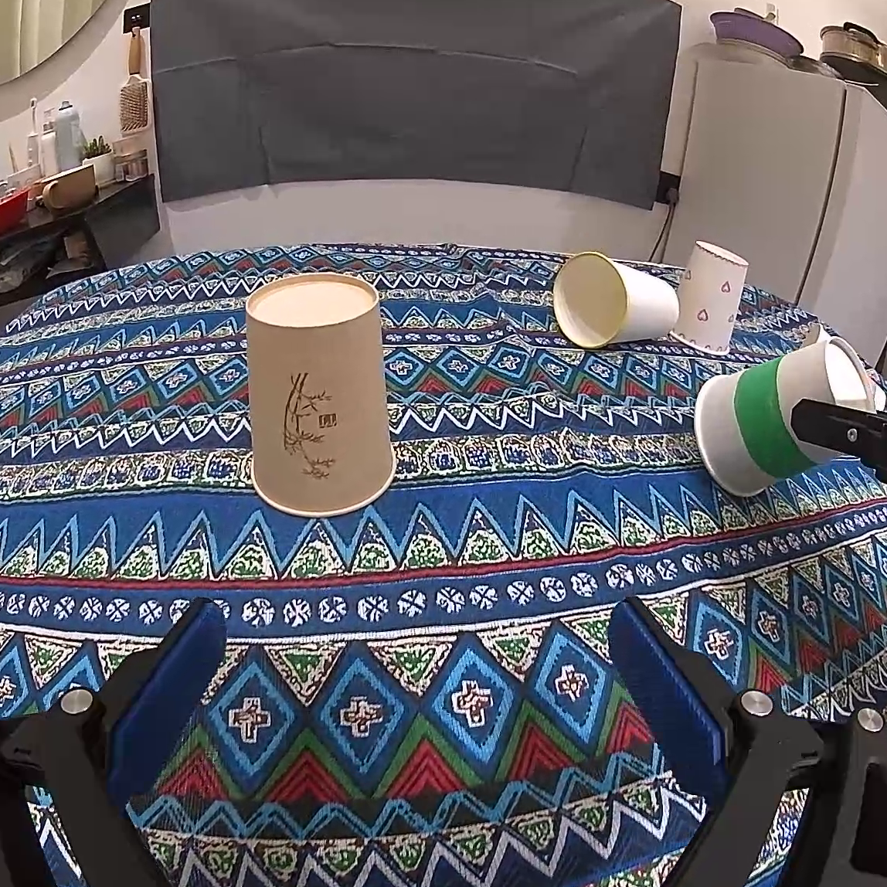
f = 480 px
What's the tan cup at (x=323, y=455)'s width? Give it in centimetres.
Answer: Best guess: 5.4 centimetres.
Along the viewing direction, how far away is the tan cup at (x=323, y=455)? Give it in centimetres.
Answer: The tan cup at (x=323, y=455) sits about 18.6 centimetres away.
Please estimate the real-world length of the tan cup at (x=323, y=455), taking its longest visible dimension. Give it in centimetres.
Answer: About 10.3 centimetres.
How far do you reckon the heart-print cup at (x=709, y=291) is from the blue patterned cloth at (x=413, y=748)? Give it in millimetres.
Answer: I get 412 millimetres.
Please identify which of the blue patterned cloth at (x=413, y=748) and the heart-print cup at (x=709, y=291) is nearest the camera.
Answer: The blue patterned cloth, by the look of it.
